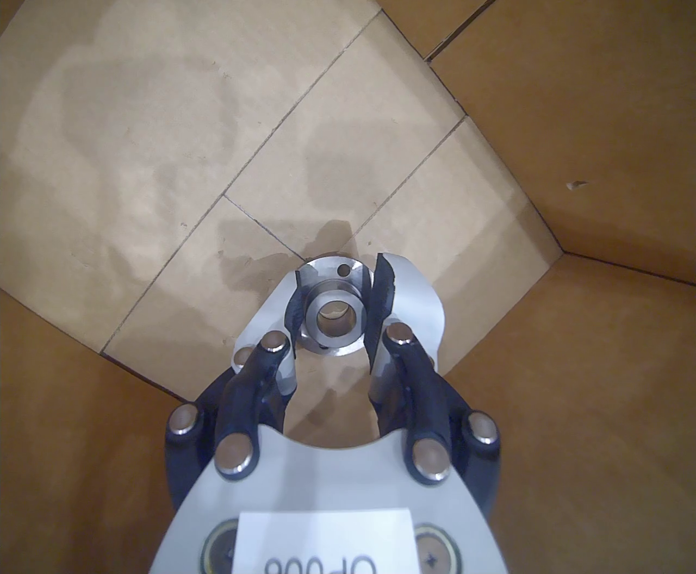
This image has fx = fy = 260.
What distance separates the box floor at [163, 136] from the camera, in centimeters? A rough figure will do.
about 11 cm
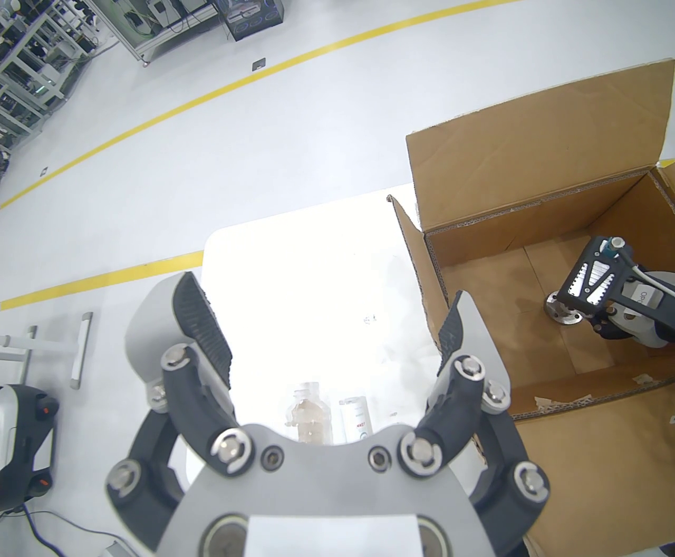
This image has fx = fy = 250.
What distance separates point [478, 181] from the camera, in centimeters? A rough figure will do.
about 30 cm
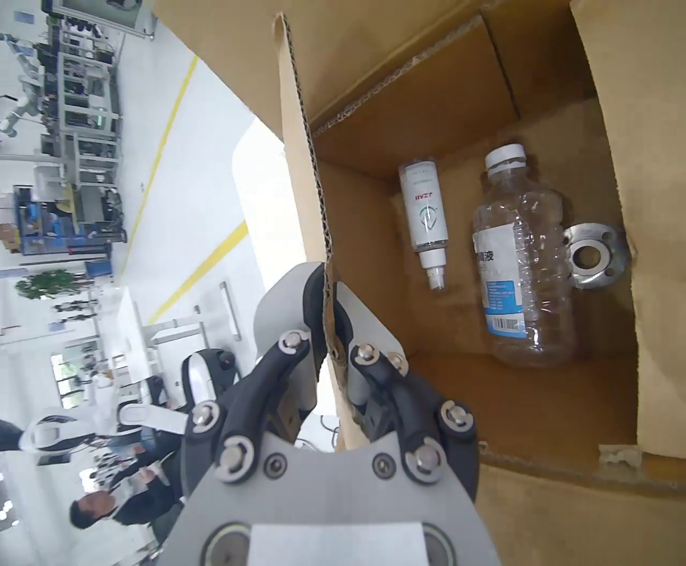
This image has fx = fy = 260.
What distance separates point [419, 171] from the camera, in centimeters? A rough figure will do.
about 24 cm
